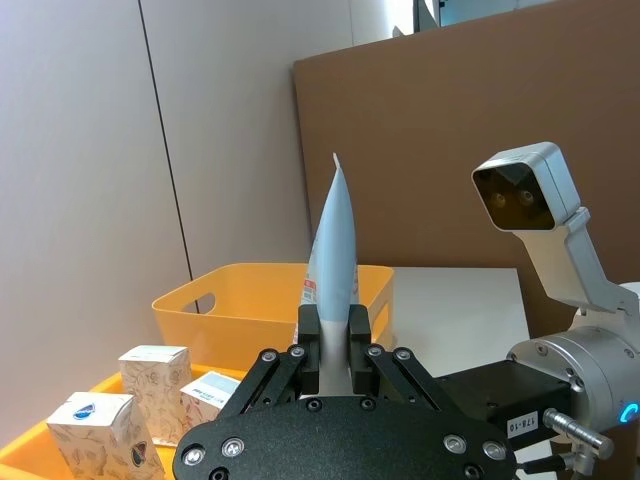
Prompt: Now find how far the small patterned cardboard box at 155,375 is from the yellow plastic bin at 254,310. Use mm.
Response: 287 millimeters

